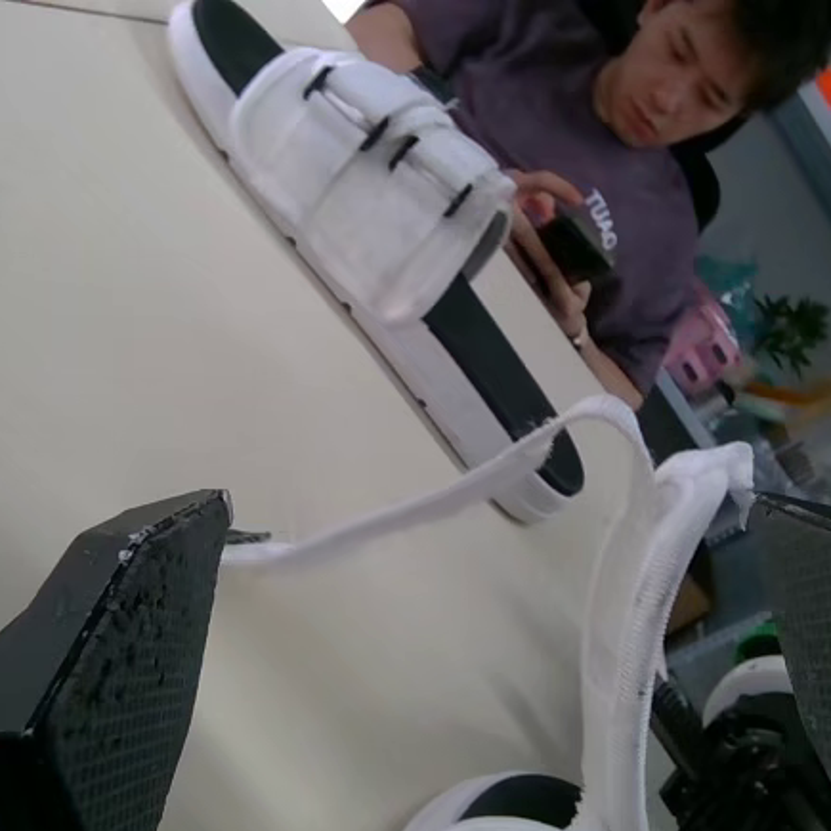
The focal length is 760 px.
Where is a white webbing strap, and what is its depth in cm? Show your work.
Pixel: (394, 205)
Endpoints: (267, 67), (459, 272)
Size in pixels = √((459 − 267)² + (272 − 67)²) = 281 px
Actual size ≈ 10.4 cm
Distance from the camera = focal length × actual size ÷ size in pixels = 760 × 10.4 ÷ 281 = 28.1 cm
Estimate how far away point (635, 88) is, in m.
0.94
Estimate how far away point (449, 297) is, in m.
0.34
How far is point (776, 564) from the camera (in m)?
0.10
